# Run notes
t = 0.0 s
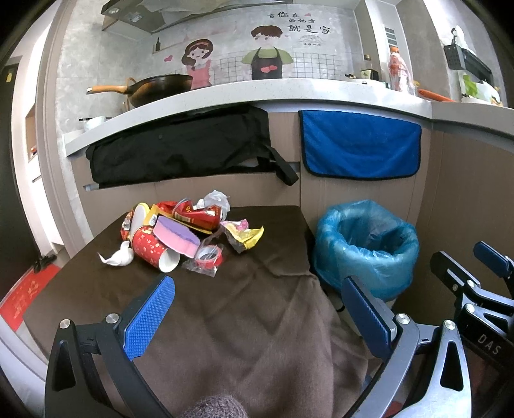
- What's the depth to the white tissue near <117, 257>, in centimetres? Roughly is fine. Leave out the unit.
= 31
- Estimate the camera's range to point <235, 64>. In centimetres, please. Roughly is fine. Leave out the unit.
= 81
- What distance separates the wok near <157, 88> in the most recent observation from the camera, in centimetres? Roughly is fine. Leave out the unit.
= 60
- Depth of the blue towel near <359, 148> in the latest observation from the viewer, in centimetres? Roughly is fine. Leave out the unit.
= 43
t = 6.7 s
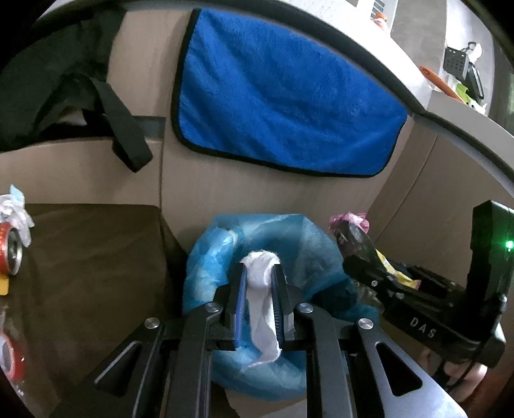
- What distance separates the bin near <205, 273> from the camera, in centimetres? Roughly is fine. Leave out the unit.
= 19
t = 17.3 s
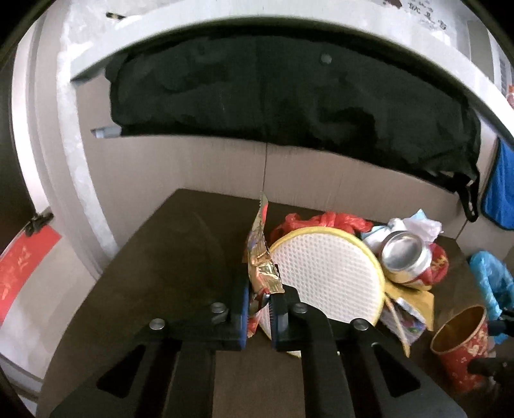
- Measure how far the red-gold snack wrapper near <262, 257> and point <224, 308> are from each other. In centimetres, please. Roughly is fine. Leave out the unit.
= 4
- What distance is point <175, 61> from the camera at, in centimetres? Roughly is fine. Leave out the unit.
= 20
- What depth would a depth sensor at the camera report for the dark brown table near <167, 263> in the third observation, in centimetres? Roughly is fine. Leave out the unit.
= 21
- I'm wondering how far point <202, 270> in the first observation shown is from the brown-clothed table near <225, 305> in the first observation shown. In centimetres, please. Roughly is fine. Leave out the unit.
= 8
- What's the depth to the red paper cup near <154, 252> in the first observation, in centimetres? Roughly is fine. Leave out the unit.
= 30
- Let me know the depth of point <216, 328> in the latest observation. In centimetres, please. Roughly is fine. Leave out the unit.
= 7
